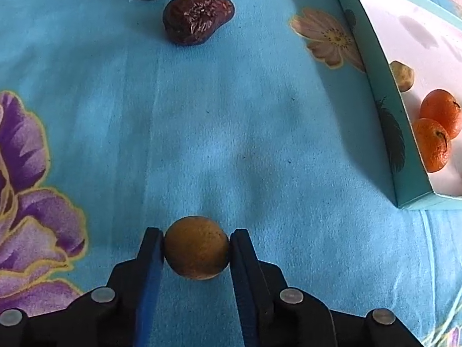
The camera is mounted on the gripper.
Q: How far is the tray from me, looking through this camera? Roughly is fine.
A: Approximately 241 mm.
Q: What's the actual width across the small brownish round fruit near <197, 245>? Roughly is fine.
A: Approximately 24 mm.
Q: I need the actual distance from the tray near <395, 26> to the small brownish round fruit near <197, 245>, not the on-screen one. Roughly is fine.
A: Approximately 290 mm.
Q: What's the depth to the small brownish round fruit near <197, 245>? Roughly is fine.
A: Approximately 107 mm.
